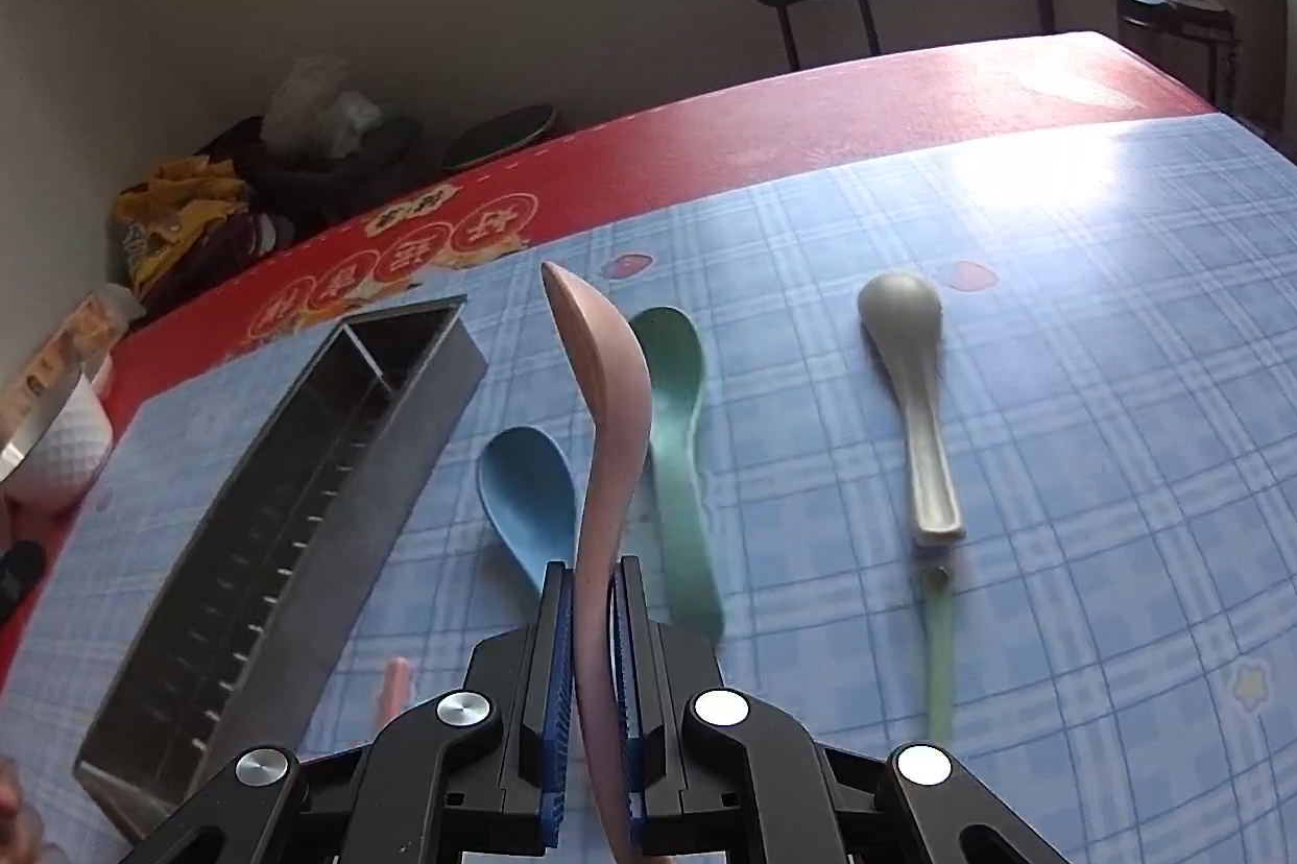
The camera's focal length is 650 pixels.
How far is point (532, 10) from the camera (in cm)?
103.8
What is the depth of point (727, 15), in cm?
102.2
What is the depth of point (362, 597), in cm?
25.0
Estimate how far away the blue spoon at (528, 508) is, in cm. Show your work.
Physical span ~ 3.4 cm
Edges: (492, 526), (573, 486)
Span in the image = sqrt((573 - 492)**2 + (526 - 486)**2) = 90 px
Depth = focal length * physical span / span in the image = 650 * 3.4 / 90 = 24.6 cm
